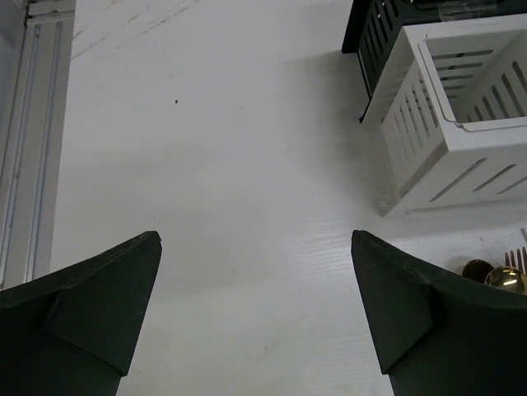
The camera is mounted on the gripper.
To centre the black container seen at (x=375, y=22) in the photo, should the camera be panned right or left?
right
Scanning sideways across the image, starting from which edge, left or right, would the black container seen at (x=375, y=22) turn up later?
left
